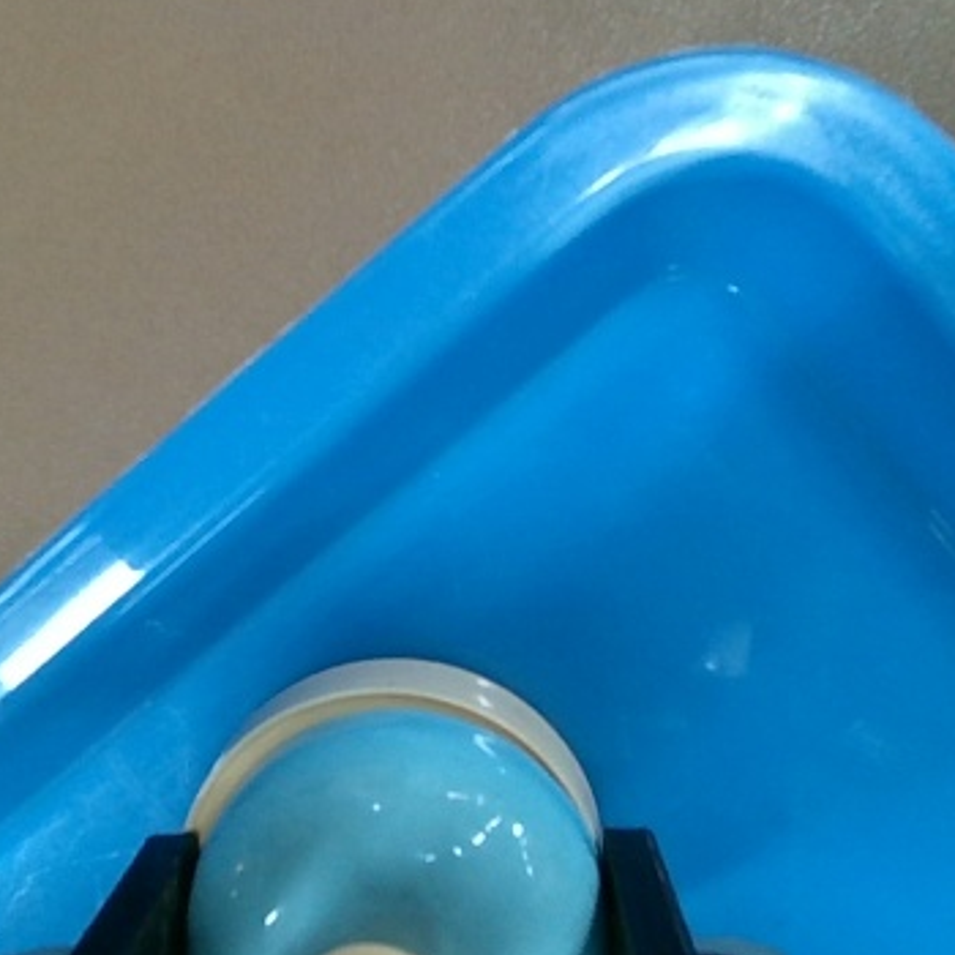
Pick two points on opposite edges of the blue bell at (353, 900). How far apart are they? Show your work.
True size ~ 5.3 cm
Opposite edges: (192, 900), (598, 900)
Size in the image = 598 - 192 = 406 px
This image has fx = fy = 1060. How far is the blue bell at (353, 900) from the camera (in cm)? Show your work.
Distance = focal length * true size / size in the image = 1060 * 5.3 / 406 = 13.8 cm
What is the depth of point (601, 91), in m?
0.124
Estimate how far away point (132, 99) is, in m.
0.160
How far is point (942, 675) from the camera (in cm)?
15.9
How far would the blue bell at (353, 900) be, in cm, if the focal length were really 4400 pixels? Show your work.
Distance = focal length * true size / size in the image = 4400 * 5.3 / 406 = 57.4 cm
